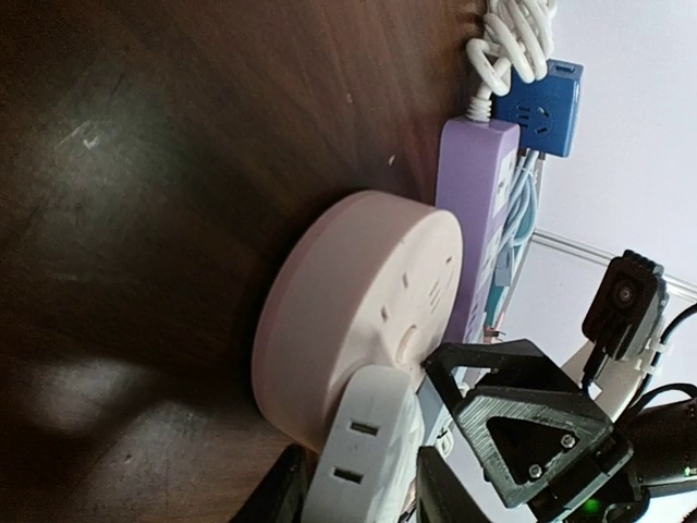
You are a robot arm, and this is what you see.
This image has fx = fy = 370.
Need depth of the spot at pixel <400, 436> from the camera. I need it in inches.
About 3.4 inches.
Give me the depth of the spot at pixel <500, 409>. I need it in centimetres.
That's 13.3 centimetres.
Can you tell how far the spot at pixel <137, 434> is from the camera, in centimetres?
Approximately 7.5 centimetres.
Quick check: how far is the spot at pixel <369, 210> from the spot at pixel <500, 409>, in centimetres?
Somewhere around 9.5 centimetres.
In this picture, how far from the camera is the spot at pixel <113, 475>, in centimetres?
I'd estimate 7.0 centimetres.
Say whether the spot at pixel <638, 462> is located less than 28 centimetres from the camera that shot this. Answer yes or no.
yes
